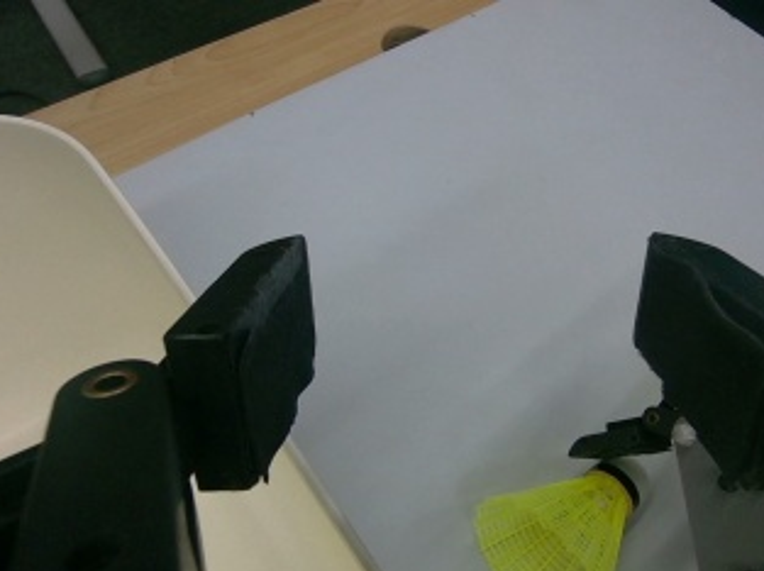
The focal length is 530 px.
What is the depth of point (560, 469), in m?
0.27
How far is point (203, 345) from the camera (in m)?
0.07
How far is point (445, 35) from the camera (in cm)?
41.8
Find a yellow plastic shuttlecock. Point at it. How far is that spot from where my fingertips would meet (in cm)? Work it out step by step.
Where the fingertips would meet: at (462, 270), depth ≈ 10.8 cm
Yellow plastic shuttlecock: at (547, 528), depth ≈ 23.0 cm
Ahead = object depth - fingertip depth = 23.0 - 10.8 = 12.2 cm
Right of the fingertips ≈ 4.3 cm
Down from the fingertips ≈ 10.7 cm
Total distance = √(ahead² + right² + down²) = √(12.2² + 4.3² + 10.7²) = 16.8 cm
